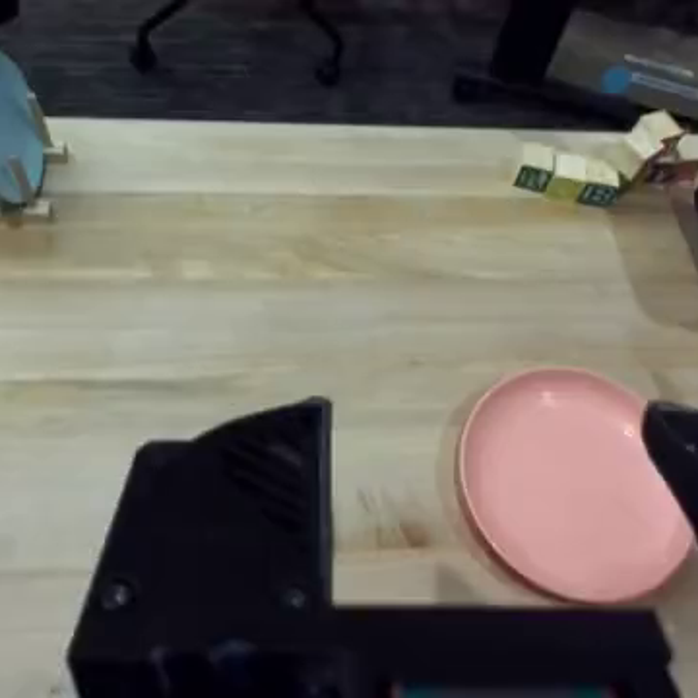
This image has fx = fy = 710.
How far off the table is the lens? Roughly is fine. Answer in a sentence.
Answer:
The camera is at 20 inches.
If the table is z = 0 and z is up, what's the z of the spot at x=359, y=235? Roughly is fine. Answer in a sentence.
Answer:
Its height is 0 inches.
